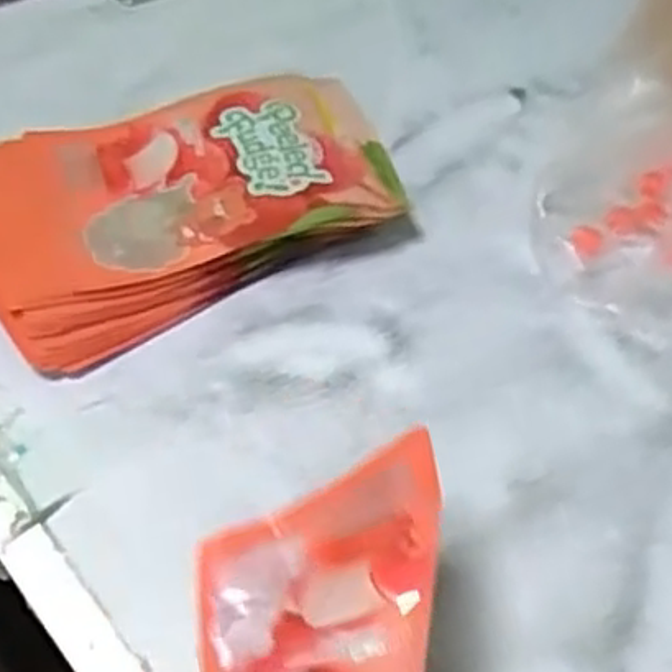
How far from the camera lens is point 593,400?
57.9 centimetres

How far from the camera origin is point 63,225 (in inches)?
25.44

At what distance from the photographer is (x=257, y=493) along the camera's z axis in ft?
1.832

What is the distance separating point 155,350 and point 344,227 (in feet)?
0.458

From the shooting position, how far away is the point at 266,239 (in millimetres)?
624

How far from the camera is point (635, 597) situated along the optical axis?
50.0 centimetres

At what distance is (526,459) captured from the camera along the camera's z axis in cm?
54.7

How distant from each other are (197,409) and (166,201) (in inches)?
5.92

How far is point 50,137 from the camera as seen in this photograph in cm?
71.2

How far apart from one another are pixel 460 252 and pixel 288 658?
33.5cm

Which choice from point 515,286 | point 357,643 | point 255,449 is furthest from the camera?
point 515,286

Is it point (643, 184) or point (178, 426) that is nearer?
point (178, 426)

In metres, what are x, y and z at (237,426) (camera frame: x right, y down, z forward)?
(-0.055, 0.052, 0.576)

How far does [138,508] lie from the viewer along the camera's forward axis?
1.816ft

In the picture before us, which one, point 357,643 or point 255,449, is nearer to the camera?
point 357,643

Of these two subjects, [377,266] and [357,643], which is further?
[377,266]

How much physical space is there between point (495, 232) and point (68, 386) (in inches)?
11.28

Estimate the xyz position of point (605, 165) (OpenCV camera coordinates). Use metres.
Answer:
(0.183, -0.116, 0.670)

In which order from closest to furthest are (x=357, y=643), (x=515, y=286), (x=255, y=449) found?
(x=357, y=643)
(x=255, y=449)
(x=515, y=286)

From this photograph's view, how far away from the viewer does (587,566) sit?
0.509m

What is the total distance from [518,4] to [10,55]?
0.428 metres

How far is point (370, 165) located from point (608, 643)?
0.344m

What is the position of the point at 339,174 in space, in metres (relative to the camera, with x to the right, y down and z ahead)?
(0.003, -0.104, 0.654)
